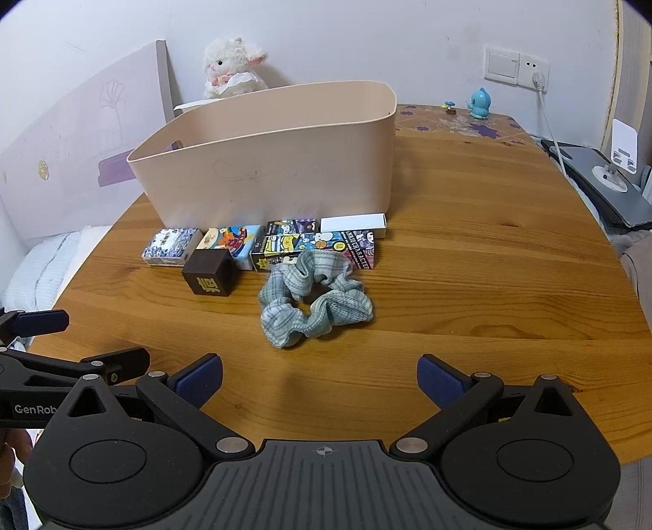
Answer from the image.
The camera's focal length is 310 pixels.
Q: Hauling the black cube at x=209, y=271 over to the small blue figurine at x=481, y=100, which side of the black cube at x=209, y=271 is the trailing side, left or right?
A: left
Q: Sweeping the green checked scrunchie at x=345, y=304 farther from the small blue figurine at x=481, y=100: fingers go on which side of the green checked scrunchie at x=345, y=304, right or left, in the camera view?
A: right
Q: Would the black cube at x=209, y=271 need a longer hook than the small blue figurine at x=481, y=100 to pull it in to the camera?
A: no
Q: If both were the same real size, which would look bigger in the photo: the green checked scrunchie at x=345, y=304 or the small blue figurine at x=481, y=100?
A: the green checked scrunchie
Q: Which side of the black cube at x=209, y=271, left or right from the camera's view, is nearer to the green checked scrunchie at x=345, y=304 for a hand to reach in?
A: right
